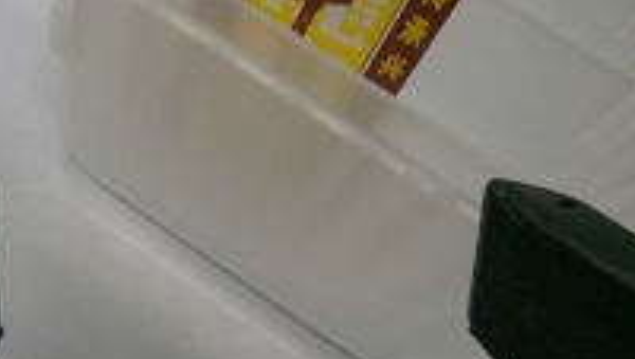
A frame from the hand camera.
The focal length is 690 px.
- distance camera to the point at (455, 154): 25.4 cm
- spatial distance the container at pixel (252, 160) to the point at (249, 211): 1.9 cm
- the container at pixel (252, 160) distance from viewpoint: 15.4 cm
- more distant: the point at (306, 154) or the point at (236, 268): the point at (236, 268)
